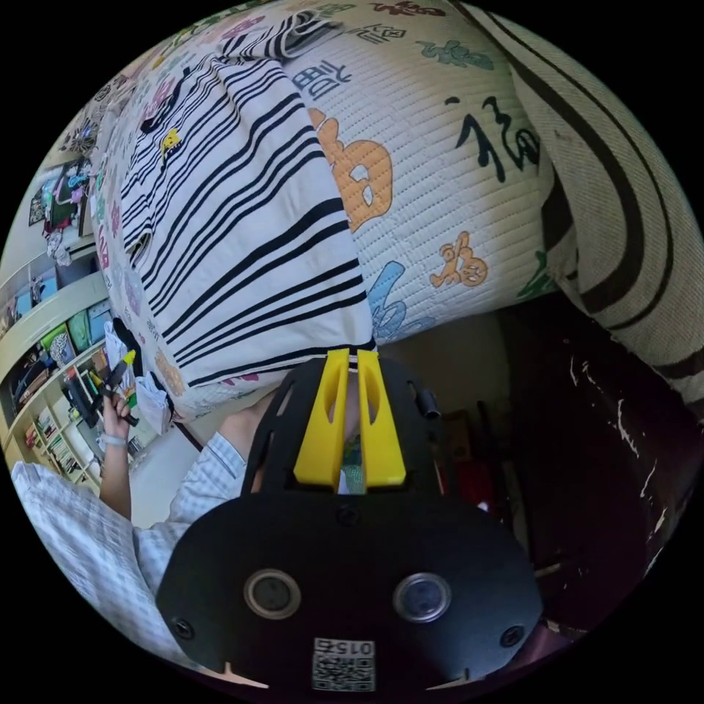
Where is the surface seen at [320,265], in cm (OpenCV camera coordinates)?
(-3.4, -9.7, 20.2)

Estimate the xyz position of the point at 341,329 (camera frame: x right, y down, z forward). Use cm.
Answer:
(-1.4, -3.3, 23.8)

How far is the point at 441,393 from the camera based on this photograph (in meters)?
0.790

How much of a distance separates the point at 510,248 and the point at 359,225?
150 millimetres

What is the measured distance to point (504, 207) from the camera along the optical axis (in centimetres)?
12.8

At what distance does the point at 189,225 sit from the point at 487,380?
0.946m

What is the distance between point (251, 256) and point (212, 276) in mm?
86

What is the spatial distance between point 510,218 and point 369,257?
5.71 inches

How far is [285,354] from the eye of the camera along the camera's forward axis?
28.7 centimetres

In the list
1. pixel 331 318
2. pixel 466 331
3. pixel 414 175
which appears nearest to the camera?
pixel 414 175

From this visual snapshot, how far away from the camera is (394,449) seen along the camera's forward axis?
0.218ft

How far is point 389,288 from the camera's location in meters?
0.200

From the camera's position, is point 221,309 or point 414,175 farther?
point 221,309

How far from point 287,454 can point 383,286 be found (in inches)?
7.06

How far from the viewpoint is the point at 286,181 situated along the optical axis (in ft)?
0.490

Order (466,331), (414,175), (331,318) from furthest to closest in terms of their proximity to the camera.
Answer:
(466,331), (331,318), (414,175)

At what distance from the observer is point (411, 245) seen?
174 mm

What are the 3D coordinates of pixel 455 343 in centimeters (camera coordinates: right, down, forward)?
(36.1, -5.3, 67.5)

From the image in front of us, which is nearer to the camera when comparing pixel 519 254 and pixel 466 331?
pixel 519 254

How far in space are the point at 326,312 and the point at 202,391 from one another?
46.5cm

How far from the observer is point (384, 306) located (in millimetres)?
214

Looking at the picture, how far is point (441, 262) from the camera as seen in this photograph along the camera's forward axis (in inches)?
6.82

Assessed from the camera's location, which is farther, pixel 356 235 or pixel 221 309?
pixel 221 309
